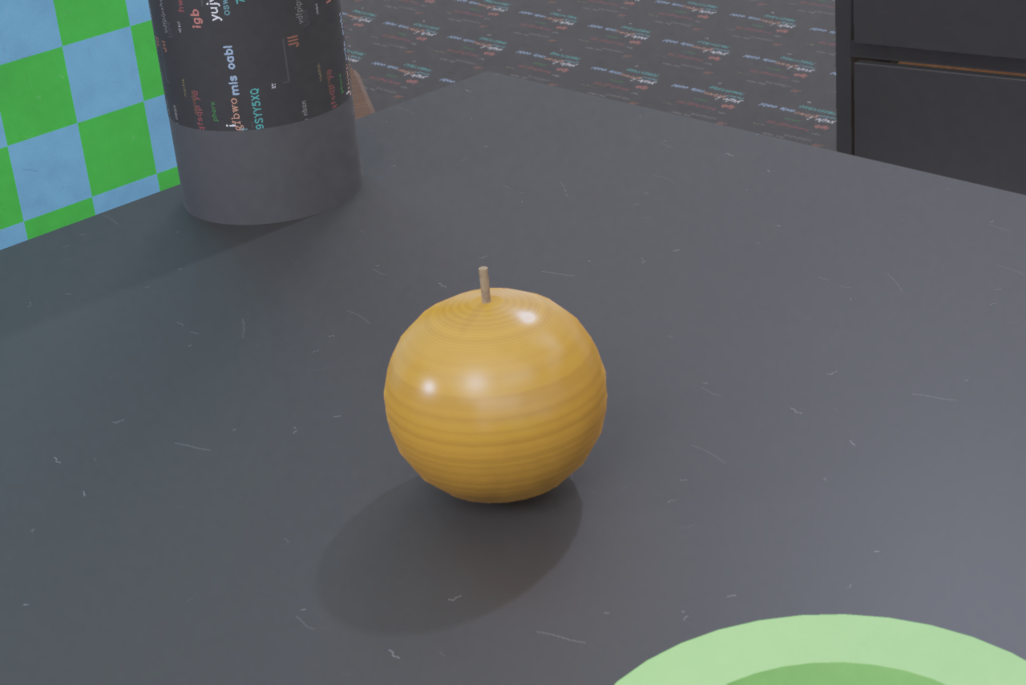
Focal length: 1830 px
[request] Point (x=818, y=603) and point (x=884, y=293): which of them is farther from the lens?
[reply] point (x=884, y=293)
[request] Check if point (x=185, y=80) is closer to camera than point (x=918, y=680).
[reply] nope
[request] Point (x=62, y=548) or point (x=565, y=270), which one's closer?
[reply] point (x=62, y=548)
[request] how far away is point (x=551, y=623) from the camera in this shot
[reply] roughly 46.7 cm
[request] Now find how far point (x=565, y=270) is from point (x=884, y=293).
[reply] roughly 11.6 cm
